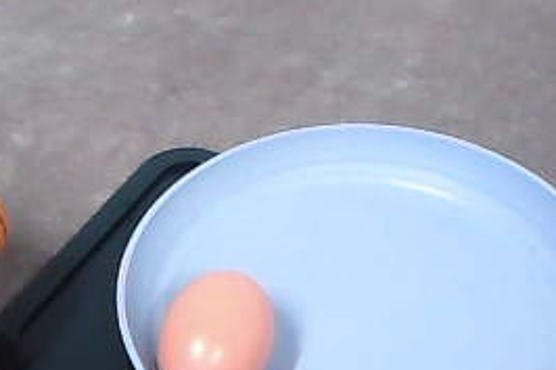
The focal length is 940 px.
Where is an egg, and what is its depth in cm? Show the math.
Pixel: (216, 333)
Edges: (163, 321), (268, 356)
Span in the image = sqrt((268 - 163)^2 + (356 - 321)^2) = 111 px
Actual span ≈ 4.1 cm
Depth = focal length * actual span / span in the image = 940 * 4.1 / 111 = 34.7 cm
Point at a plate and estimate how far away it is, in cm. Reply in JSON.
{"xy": [444, 291], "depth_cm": 40.2}
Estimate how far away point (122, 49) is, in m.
0.573
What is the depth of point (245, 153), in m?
0.441
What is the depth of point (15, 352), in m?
0.385
